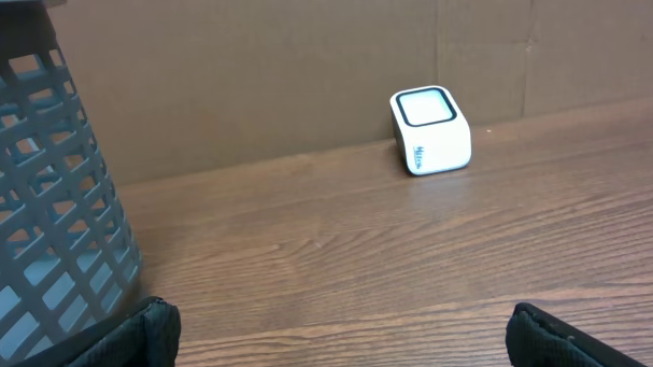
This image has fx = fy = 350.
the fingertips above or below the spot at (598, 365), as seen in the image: Above.
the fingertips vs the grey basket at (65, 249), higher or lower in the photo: Lower.
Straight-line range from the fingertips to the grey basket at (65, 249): 249 mm.
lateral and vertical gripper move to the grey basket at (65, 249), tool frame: Left: 196 mm; down: 73 mm.
